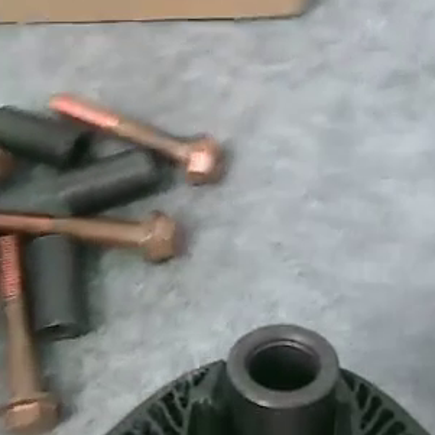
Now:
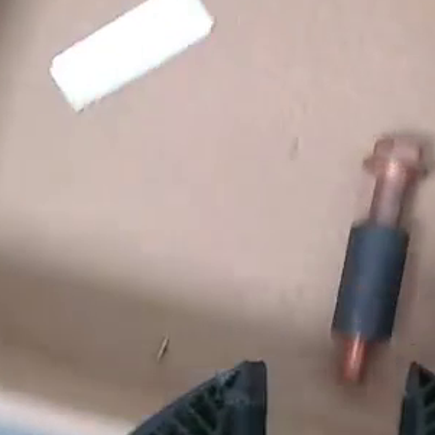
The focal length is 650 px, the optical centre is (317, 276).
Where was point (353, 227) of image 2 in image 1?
out of view
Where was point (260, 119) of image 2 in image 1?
out of view
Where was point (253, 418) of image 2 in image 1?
on the gripper
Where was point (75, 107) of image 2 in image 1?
out of view
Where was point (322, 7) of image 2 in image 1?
out of view
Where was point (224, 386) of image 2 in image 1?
on the gripper
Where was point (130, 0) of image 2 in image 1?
out of view
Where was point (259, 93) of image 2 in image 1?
out of view
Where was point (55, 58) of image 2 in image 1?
out of view
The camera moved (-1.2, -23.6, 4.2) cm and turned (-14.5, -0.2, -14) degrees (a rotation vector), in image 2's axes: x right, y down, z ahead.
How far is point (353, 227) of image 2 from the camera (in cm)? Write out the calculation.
In image 1: out of view, so can't triangulate
Depth by eye ≈ 20.0 cm
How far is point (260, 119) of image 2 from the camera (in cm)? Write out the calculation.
In image 1: out of view, so can't triangulate
Depth by eye ≈ 20.8 cm
